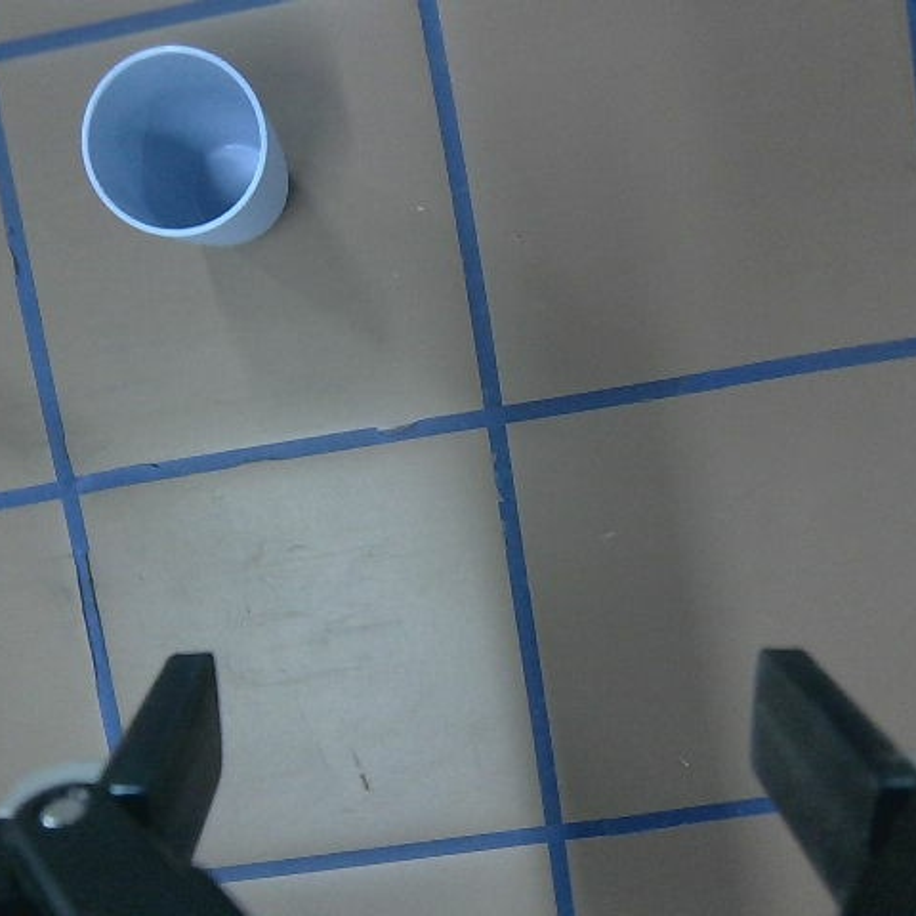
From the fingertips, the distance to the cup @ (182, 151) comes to 14.9 in.
